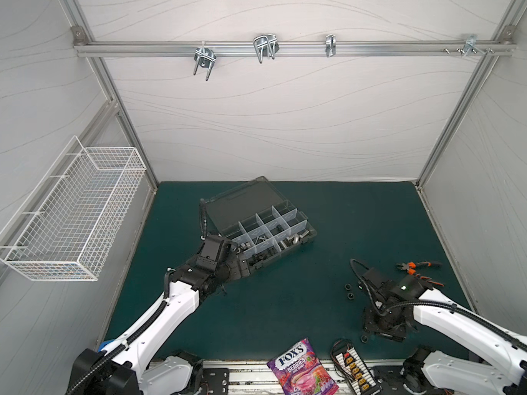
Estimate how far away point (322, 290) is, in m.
0.931
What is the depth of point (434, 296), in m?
0.559
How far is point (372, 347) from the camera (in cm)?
82.2
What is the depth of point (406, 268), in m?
0.967
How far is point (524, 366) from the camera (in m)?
0.419
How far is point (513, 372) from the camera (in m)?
0.441
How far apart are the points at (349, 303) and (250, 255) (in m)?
0.365
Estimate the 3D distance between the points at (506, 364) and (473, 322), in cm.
7.1
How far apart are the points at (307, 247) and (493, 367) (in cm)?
60.0
